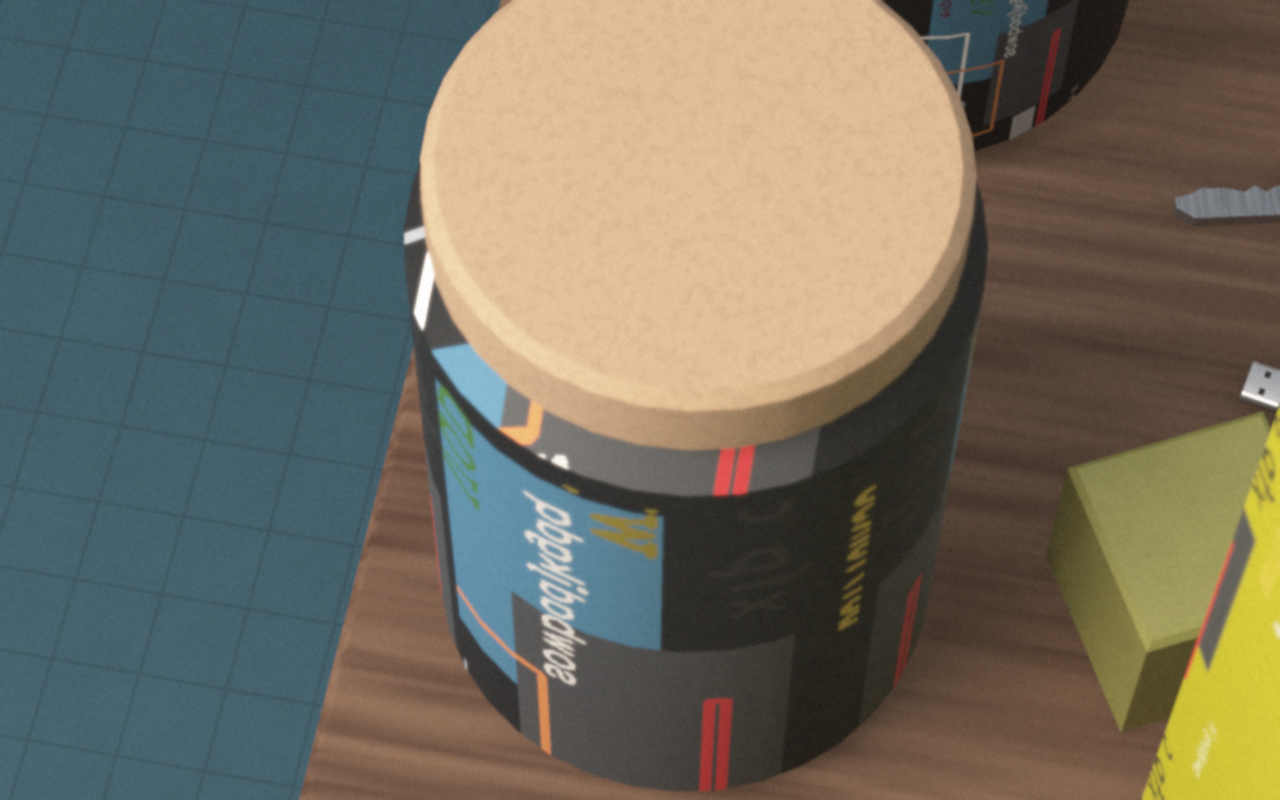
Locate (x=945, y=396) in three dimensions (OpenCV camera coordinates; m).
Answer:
(0.043, 0.000, 0.475)

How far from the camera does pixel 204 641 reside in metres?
1.248

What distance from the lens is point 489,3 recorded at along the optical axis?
1385mm

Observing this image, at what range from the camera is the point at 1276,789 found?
1.346 feet

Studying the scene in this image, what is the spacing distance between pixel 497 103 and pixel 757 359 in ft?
0.175

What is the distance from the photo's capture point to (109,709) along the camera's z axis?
4.053 ft

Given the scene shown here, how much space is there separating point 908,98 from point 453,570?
0.115m

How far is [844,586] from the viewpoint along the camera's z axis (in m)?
0.500

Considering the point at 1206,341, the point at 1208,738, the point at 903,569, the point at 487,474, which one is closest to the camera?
the point at 1208,738

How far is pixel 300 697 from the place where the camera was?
48.73 inches

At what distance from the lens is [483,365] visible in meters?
0.465

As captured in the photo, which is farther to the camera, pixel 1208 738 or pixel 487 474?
pixel 487 474

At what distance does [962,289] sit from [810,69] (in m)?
0.037

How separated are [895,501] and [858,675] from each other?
0.057 m

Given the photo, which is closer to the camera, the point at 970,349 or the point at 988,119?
the point at 970,349

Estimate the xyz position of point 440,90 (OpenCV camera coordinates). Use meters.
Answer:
(-0.027, -0.043, 0.469)

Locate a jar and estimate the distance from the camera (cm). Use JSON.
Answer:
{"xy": [692, 370], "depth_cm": 44.6}

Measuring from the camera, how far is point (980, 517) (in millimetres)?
583
